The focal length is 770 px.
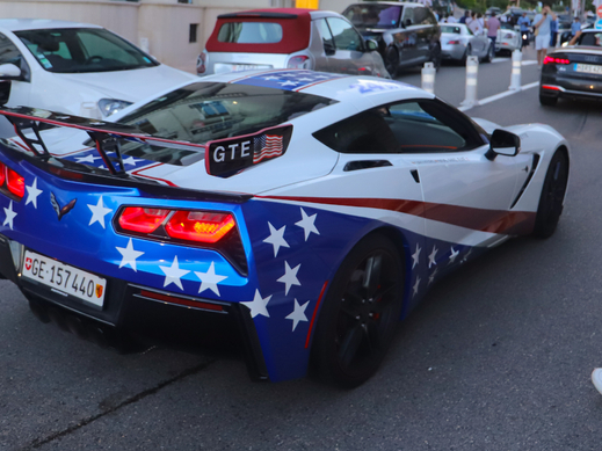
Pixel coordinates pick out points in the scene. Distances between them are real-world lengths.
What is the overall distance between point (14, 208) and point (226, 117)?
1.09 meters

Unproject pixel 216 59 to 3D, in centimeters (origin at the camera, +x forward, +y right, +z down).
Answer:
(1157, -128, -252)

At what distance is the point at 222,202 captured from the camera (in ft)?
9.08

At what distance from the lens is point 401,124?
14.7 feet

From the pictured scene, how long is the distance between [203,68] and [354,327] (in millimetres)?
9154

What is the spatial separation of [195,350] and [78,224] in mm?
661

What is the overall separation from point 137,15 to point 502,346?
57.5ft

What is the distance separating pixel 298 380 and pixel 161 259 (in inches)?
41.9

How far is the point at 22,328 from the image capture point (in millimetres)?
3919

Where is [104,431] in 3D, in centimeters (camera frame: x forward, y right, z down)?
(300, -77, 82)

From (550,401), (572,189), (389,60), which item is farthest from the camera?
(389,60)

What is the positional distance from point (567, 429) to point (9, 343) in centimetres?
261

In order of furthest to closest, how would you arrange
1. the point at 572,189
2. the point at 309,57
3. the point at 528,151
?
1. the point at 309,57
2. the point at 572,189
3. the point at 528,151

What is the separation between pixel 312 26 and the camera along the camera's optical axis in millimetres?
11637

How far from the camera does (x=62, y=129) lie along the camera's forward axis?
390cm

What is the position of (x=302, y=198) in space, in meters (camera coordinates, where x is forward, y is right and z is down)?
(3.00, 0.00, -0.10)

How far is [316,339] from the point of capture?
3.09 meters

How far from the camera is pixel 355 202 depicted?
3.24m

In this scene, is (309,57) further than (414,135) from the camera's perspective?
Yes

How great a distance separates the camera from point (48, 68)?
292 inches

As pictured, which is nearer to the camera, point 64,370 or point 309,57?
point 64,370

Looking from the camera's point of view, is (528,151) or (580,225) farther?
(580,225)

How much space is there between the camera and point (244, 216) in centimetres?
276
